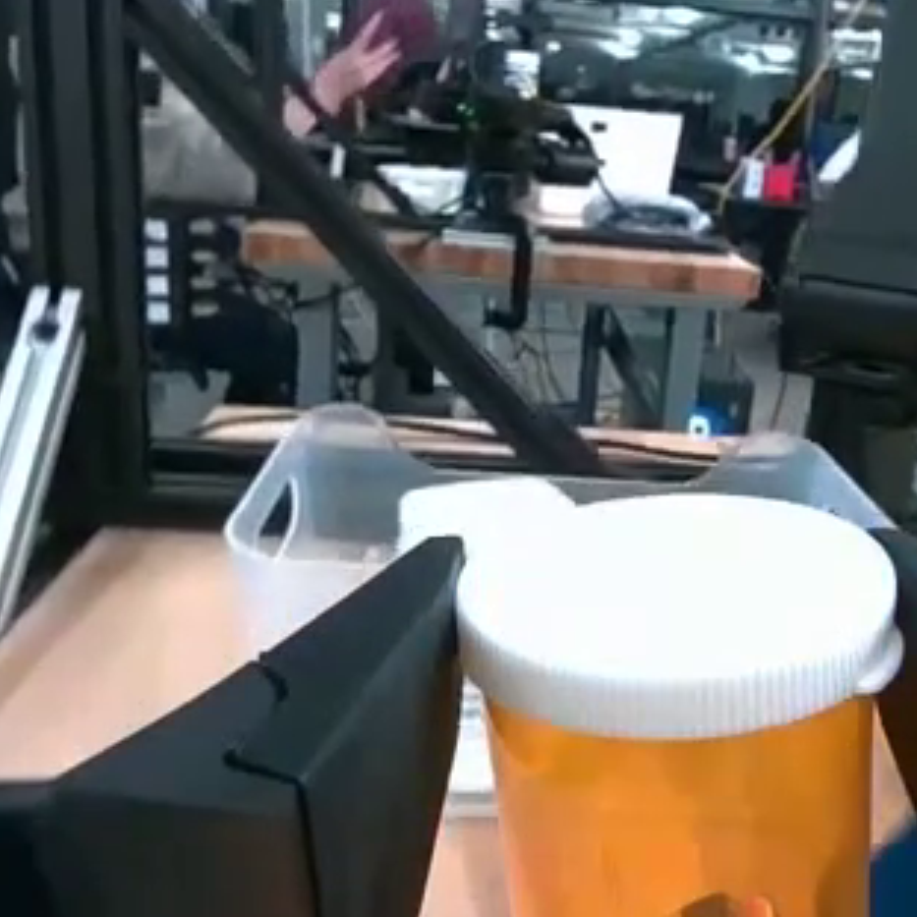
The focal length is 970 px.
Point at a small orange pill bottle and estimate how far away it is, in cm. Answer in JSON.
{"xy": [670, 768], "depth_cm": 8.3}
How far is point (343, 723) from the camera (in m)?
0.066
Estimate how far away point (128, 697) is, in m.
0.308
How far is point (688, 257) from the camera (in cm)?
144.7
